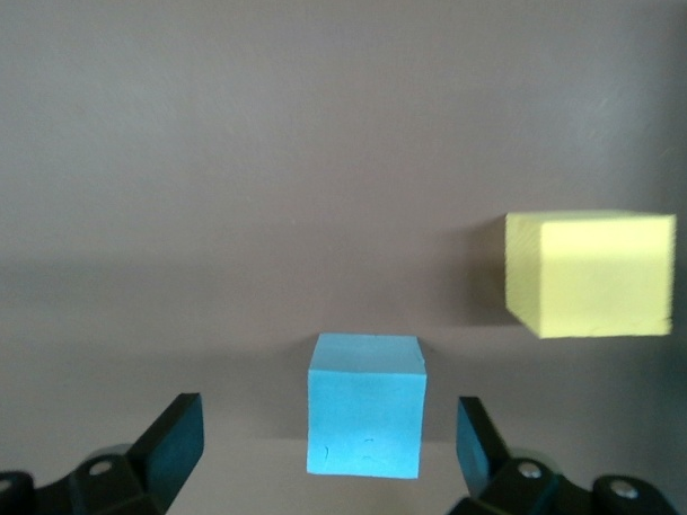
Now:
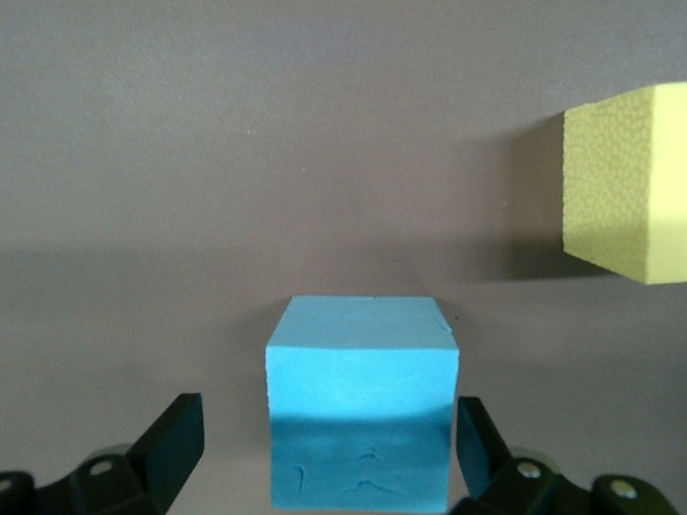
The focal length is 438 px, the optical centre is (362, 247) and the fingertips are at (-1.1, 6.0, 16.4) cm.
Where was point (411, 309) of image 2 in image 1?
[400, 345]
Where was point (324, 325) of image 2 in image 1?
[343, 355]
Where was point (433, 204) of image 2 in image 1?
[417, 273]
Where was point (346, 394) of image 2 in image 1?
[358, 401]
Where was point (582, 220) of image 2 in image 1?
[514, 289]
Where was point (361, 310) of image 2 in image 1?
[367, 345]
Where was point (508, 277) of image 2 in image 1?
[468, 324]
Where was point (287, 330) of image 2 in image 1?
[319, 359]
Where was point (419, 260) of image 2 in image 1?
[406, 311]
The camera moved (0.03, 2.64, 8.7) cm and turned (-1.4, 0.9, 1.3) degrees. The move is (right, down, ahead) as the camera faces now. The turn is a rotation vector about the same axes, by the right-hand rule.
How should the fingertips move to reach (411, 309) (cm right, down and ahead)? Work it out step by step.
Match in image 1: (400, 345)
Lens distortion: small
Without the rotation = (400, 345) rotated by (1.4, -0.9, -1.3) degrees = (395, 333)
Disparity in y = 333 − 309 = 24 px
Pixels from centre = 333 − 247 = 86 px
Depth = (focal length × move down − pixels from centre × move ahead) ÷ disparity = (438 × 2.64 − 86 × 8.7) ÷ 24 = (1156.32 − 748.2) ÷ 24 = 408.12 ÷ 24 = 17.0 cm
Right of the camera = (x − centre x) × depth ÷ focal length = (411 − 362) × 17.0 ÷ 438 = 1.9 cm
Down from the camera = (y − centre y) × depth ÷ focal length = (309 − 247) × 17.0 ÷ 438 = 2.4 cm
From the fingertips = (right, down, depth) − fingertips = (1.9, 2.4, 17.0) − (-1.1, 6.0, 16.4) = (3.0, -3.6, 0.6) cm
Would the fingertips close on that exact spot? no
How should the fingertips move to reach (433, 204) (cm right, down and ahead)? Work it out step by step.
Match in image 1: (417, 273)
Lens distortion: small
Without the rotation = (417, 273) rotated by (1.4, -0.9, -1.3) degrees = (410, 261)
Disparity in y = 261 − 204 = 57 px
Pixels from centre = 261 − 247 = 14 px
Depth = (focal length × move down − pixels from centre × move ahead) ÷ disparity = (438 × 2.64 − 14 × 8.7) ÷ 57 = (1156.32 − 121.8) ÷ 57 = 1034.52 ÷ 57 = 18.1 cm
Right of the camera = (x − centre x) × depth ÷ focal length = (433 − 362) × 18.1 ÷ 438 = 2.9 cm
Down from the camera = (y − centre y) × depth ÷ focal length = (204 − 247) × 18.1 ÷ 438 = -1.8 cm
From the fingertips = (right, down, depth) − fingertips = (2.9, -1.8, 18.1) − (-1.1, 6.0, 16.4) = (4.0, -7.8, 1.7) cm
Would the fingertips close on that exact spot? no
